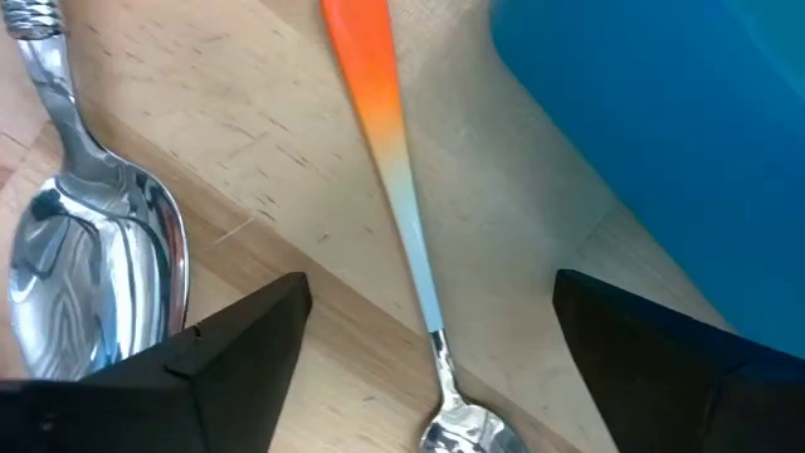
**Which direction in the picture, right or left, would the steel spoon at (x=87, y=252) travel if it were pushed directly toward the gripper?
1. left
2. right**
2.

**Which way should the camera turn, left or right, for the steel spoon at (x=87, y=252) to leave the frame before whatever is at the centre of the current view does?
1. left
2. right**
2.

